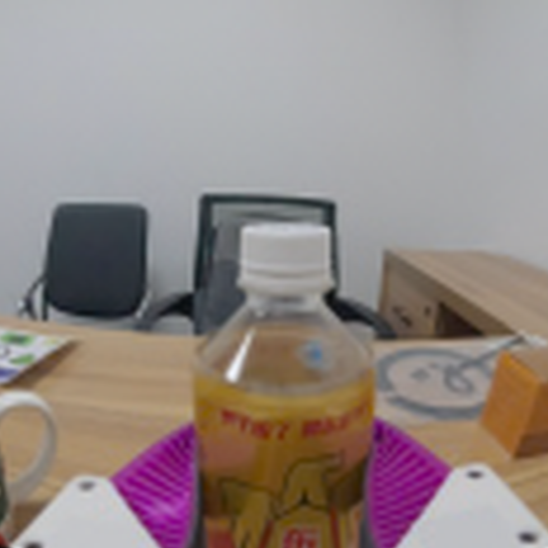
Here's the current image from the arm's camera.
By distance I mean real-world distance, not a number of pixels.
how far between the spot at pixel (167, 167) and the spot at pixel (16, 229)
71.1 cm
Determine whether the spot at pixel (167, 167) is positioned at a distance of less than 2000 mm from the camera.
yep
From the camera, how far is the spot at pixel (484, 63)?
131.7 cm
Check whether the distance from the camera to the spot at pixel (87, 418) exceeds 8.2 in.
yep
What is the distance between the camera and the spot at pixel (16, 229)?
147.5 cm
